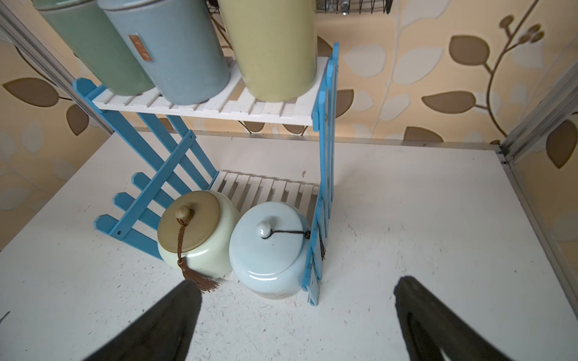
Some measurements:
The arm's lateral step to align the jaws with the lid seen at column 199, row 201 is 6.1 inches left.
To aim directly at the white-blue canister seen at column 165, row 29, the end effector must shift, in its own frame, up.
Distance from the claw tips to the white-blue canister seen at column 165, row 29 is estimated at 8.0 inches.
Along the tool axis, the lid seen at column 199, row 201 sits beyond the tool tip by 8.3 inches.
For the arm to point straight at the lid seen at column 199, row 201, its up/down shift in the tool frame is 3.6 inches down.
